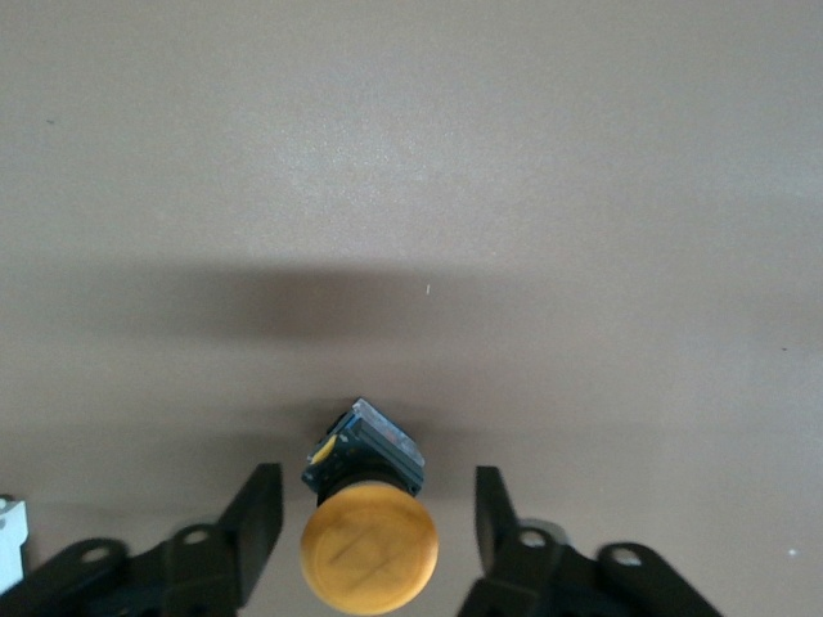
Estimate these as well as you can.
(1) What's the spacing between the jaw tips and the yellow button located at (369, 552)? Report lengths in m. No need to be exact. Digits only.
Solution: 0.03
